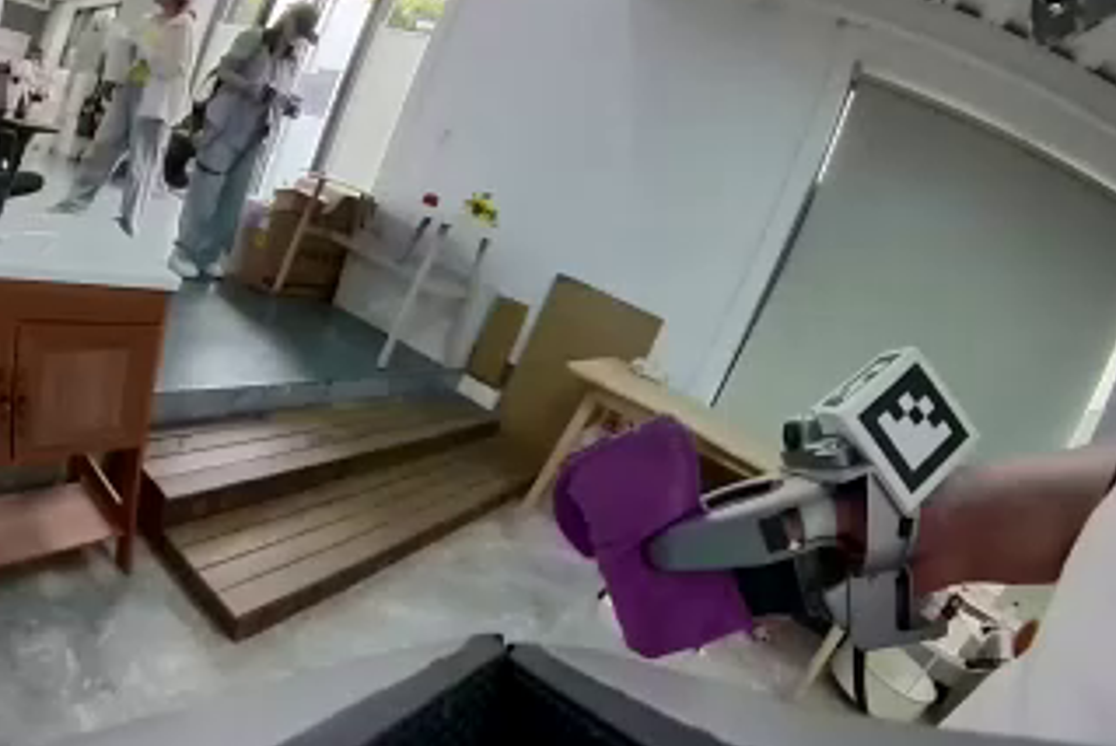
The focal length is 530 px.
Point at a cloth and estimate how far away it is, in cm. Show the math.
Position in the image: (641, 534)
Opposite edges: (609, 436), (681, 648)
Apparent size = √((681 - 609)² + (648 - 436)²) = 224 px
Actual size ≈ 13.2 cm
Distance from the camera = focal length × actual size / apparent size = 530 × 13.2 / 224 = 31.2 cm
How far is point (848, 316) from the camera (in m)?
2.246
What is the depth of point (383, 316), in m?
3.208
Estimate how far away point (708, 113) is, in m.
2.416
